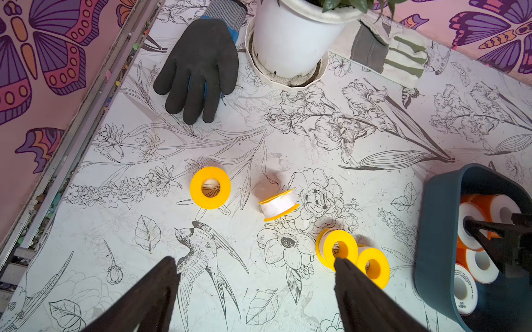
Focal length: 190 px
Suppose the roll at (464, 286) is rotated so it points at the glove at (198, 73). Does it then point right or left in the camera's view?

Left

If sunlight bounced off a mirror at the roll and landed on the glove, which way in the frame would the reflected light travel, right or left?

Left

Which has less clearance from the photo's top edge, the roll or the glove?

The glove

